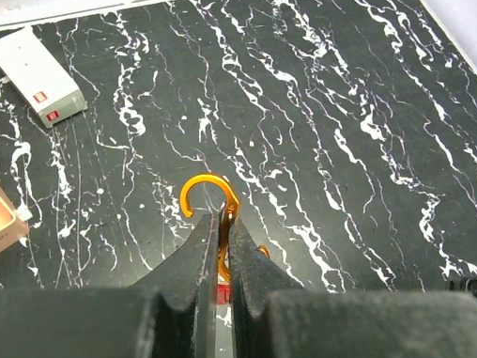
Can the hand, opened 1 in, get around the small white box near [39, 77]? no
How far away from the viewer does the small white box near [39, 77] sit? 41.1 cm
